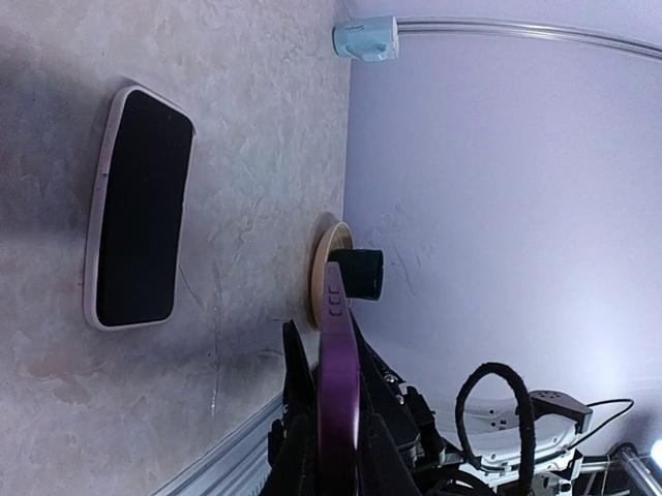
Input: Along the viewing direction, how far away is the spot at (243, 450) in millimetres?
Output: The estimated depth of the spot at (243, 450) from the camera is 363 mm.
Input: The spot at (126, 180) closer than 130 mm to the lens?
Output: nope
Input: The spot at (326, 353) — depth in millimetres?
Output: By my estimate, the spot at (326, 353) is 73 mm from the camera.
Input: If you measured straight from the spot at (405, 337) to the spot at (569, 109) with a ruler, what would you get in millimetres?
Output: In the real scene, the spot at (405, 337) and the spot at (569, 109) are separated by 638 mm, point to point.
